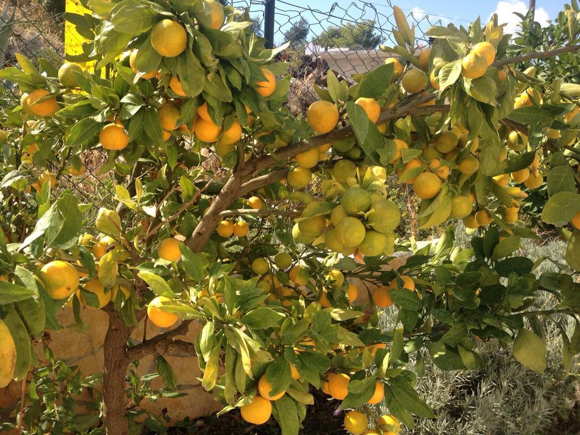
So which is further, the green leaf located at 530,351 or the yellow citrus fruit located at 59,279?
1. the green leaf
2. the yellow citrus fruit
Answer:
1
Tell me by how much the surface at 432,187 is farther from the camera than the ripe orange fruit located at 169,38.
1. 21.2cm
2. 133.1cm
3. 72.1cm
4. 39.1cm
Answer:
1
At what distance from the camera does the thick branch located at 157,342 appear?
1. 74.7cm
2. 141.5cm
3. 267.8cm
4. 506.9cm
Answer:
2
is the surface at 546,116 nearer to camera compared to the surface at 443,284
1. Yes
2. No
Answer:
1
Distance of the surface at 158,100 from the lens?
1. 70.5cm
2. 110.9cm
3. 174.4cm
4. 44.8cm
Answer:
2
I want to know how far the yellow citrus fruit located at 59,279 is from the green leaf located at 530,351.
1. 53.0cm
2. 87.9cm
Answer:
2
